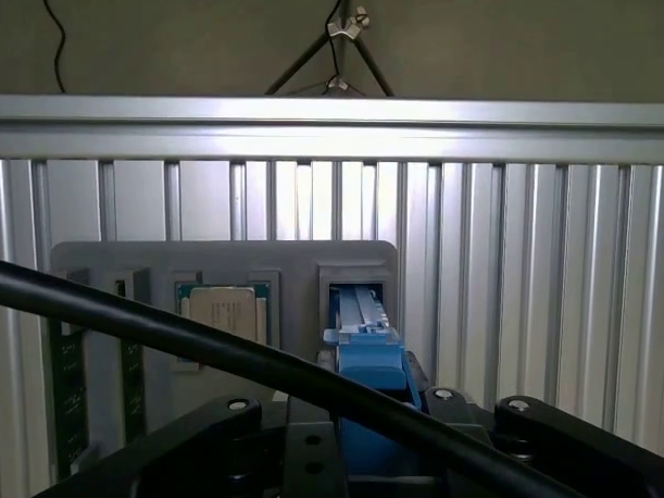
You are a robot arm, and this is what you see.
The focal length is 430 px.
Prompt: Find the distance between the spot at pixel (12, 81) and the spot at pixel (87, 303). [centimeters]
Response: 133.1 cm

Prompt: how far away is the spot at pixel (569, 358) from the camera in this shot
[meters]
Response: 0.274 m

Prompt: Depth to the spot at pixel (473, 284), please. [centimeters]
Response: 26.8 cm

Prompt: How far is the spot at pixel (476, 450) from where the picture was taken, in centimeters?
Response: 7.8 cm

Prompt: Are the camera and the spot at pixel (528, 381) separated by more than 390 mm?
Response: no

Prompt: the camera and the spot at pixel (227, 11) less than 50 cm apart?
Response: no

